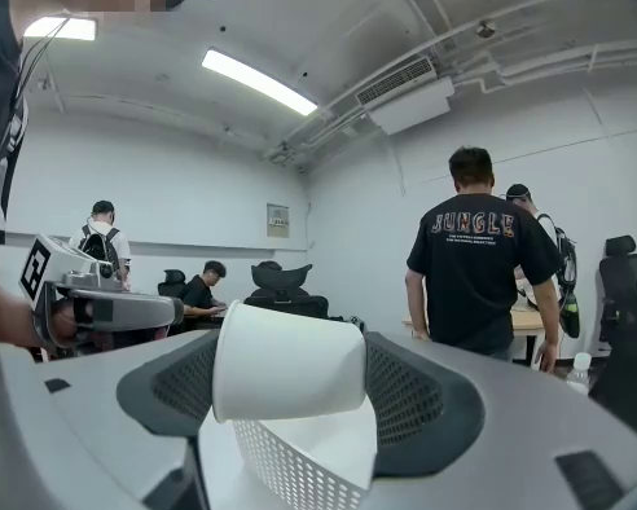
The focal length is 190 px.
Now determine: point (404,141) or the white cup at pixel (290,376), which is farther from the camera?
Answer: point (404,141)
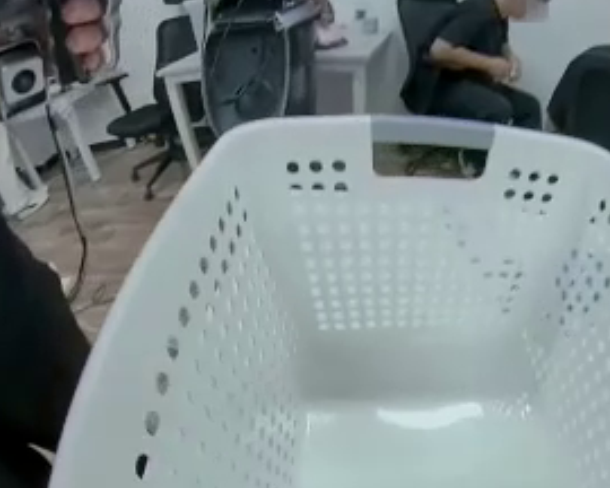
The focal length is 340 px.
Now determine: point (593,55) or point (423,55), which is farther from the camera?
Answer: point (423,55)
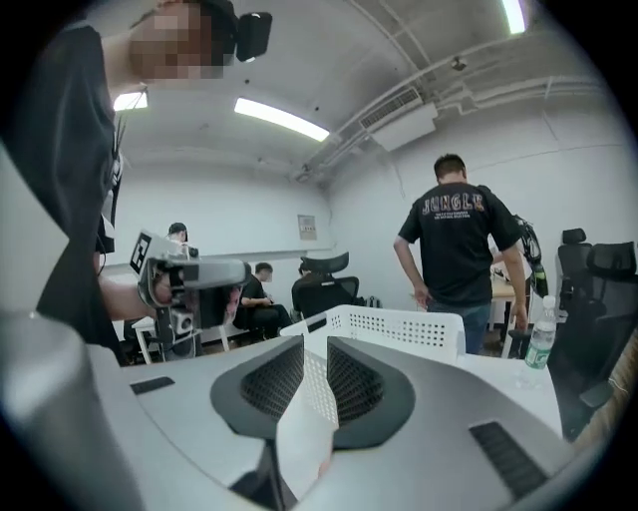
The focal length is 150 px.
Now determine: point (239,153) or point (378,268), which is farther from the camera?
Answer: point (378,268)
